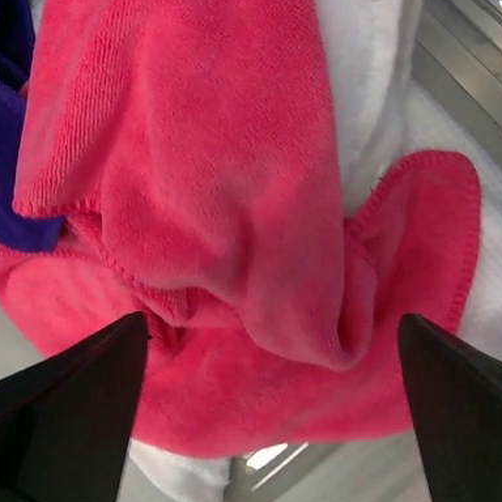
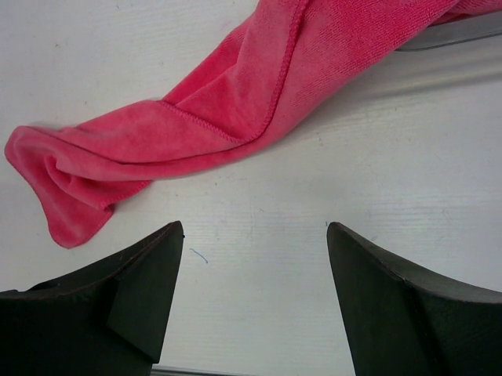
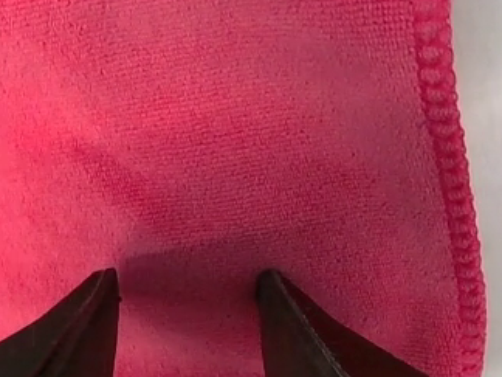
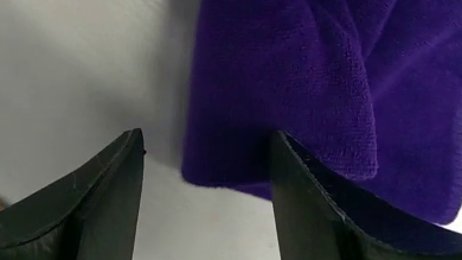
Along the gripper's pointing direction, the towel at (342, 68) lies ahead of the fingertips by 1.1 inches.
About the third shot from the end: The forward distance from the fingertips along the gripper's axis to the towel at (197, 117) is 6.0 inches.
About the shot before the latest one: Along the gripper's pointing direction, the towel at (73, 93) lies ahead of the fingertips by 1.0 inches.
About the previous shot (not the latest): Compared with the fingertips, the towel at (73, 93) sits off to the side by 1.0 inches to the left.
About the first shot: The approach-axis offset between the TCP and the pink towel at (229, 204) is 1.4 inches.
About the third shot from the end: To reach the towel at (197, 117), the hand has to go left.
